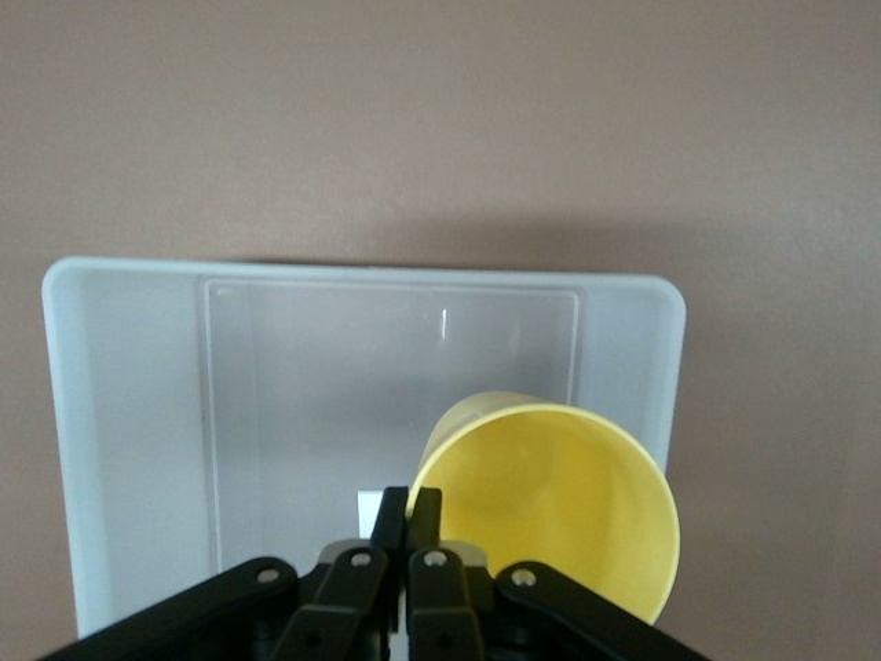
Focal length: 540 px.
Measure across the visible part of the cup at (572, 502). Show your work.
True size ≈ 7.7 cm
Endpoints: (425, 455), (679, 537)
Apparent size = √((679 − 425)² + (537 − 455)²) = 267 px
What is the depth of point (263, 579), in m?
0.108
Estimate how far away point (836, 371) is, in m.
0.305
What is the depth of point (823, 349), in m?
0.302
